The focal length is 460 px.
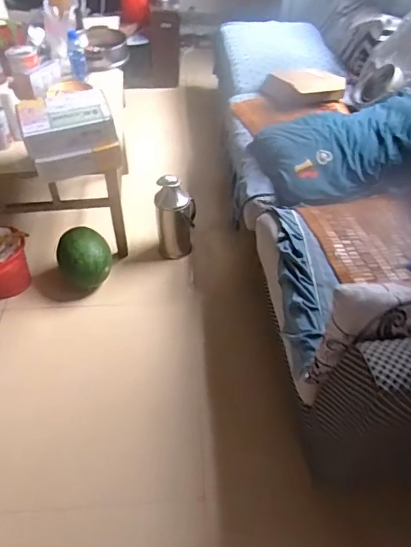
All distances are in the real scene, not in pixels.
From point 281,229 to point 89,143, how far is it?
0.740 metres

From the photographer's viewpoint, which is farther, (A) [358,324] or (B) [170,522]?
(B) [170,522]

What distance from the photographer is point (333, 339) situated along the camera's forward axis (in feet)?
3.232

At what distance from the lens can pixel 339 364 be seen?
1011mm

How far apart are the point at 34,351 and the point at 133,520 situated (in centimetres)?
74.0

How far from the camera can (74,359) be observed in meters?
1.801

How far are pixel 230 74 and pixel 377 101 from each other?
2.961ft

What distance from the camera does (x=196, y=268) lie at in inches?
81.73

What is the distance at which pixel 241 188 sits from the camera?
1.893m

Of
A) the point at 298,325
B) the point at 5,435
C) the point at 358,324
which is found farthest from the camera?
the point at 5,435

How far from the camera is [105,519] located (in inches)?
59.21

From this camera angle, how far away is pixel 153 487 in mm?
1530

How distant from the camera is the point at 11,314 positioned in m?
1.926

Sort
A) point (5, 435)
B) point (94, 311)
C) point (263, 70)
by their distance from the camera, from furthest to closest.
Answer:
point (263, 70), point (94, 311), point (5, 435)

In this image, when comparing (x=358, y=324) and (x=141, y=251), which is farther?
(x=141, y=251)

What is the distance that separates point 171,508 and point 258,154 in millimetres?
1345

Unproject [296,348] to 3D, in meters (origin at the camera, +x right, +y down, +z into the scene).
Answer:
(0.266, 0.219, 1.313)

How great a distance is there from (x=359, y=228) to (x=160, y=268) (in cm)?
95.3

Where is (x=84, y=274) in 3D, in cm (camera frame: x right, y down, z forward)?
(-48.8, 0.6, 186.1)

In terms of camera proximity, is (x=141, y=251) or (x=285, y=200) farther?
(x=141, y=251)

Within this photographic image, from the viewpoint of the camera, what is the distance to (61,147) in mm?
1604

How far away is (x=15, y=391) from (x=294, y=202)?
1.249 meters

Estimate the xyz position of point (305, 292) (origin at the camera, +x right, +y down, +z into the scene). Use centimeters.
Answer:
(29.8, 5.7, 135.6)
